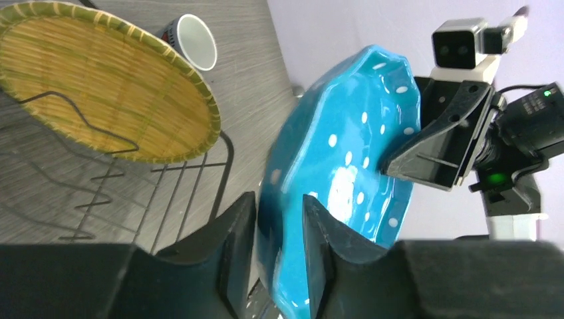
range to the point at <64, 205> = 28.5 cm.
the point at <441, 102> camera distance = 28.1 cm.
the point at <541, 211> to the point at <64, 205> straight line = 54.8 cm.
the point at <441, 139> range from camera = 25.6 cm.
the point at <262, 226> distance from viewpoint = 13.4 cm.
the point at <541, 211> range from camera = 35.5 cm.
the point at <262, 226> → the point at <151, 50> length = 14.5 cm.
